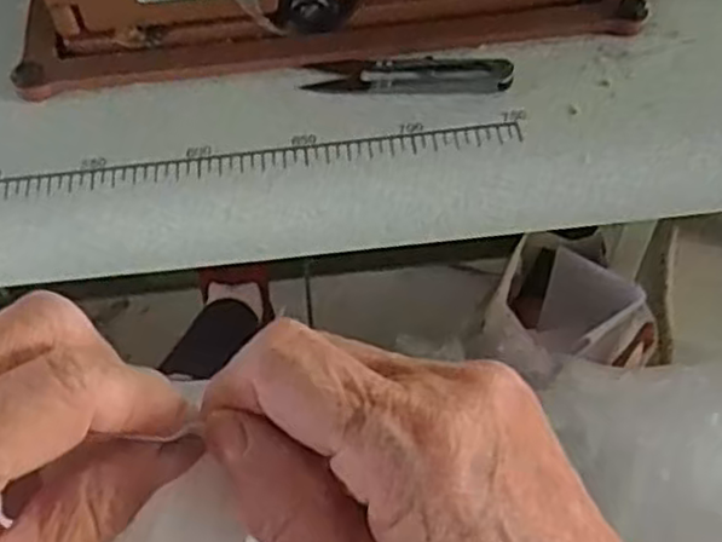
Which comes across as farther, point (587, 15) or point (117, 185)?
point (587, 15)

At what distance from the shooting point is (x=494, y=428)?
182mm

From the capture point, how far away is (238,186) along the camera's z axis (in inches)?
15.58

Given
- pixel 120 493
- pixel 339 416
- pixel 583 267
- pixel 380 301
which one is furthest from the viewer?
pixel 380 301

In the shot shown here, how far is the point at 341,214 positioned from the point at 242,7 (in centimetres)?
12.3

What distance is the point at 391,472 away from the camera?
0.173 m

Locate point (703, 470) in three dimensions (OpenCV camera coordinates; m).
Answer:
(0.282, 0.164, 0.718)

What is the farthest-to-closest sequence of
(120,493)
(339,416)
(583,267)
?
1. (583,267)
2. (120,493)
3. (339,416)

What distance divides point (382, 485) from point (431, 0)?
1.081 feet

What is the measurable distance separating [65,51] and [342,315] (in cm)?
76.1

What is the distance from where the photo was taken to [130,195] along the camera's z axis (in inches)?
15.61

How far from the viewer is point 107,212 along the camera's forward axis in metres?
0.393

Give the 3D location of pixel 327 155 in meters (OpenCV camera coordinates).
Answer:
(-0.016, -0.055, 0.403)

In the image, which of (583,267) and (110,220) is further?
(583,267)

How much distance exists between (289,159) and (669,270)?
0.932 meters

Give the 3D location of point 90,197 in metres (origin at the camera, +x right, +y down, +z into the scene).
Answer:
(-0.128, -0.034, 0.396)

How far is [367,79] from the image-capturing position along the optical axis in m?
0.427

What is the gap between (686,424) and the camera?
74.4 cm

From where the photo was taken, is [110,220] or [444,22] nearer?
[110,220]

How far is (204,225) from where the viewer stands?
1.301ft

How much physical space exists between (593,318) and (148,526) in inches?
31.09

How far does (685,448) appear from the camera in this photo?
73.4cm

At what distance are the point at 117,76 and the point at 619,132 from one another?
0.830 ft
